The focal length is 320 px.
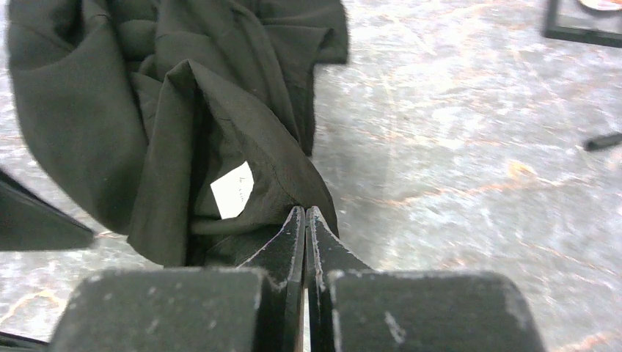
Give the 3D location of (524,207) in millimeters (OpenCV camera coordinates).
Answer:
(175, 25, 257)

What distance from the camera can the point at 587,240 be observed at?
0.799 ft

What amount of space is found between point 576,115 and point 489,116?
0.071m

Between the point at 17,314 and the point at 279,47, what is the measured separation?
1.142ft

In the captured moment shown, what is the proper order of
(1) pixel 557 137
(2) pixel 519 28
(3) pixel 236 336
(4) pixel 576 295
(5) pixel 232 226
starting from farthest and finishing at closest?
1. (2) pixel 519 28
2. (1) pixel 557 137
3. (4) pixel 576 295
4. (5) pixel 232 226
5. (3) pixel 236 336

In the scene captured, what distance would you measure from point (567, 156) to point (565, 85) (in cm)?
6.9

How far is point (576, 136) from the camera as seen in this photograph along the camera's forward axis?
268 millimetres

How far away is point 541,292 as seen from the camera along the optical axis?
237 mm

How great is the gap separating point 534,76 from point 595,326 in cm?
20.9

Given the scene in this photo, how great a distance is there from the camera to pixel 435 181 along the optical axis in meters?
0.272

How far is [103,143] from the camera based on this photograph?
0.796 ft

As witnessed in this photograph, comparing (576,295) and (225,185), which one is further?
(576,295)

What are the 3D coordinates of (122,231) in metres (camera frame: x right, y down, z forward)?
(-0.143, 0.042, 0.241)

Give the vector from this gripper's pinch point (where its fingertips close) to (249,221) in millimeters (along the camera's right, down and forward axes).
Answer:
(-33, 9, 34)

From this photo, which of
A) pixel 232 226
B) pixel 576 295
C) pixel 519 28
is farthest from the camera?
pixel 519 28

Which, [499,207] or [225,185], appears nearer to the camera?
[225,185]

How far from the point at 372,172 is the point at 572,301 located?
0.176 m

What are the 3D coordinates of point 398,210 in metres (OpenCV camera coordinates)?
(0.076, 0.028, 0.269)

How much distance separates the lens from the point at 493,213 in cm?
25.8

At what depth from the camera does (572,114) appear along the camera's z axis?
274 millimetres

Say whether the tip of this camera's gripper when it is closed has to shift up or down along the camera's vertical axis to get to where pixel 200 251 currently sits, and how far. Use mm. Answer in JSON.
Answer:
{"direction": "down", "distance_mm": 34}

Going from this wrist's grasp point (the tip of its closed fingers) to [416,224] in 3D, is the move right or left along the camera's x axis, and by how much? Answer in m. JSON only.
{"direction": "right", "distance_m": 0.091}

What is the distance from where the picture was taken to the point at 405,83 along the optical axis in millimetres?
304

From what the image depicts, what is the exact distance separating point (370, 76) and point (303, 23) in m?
0.091

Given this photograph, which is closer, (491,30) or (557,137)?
(557,137)

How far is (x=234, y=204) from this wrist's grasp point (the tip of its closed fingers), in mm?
66

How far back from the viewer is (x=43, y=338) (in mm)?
278
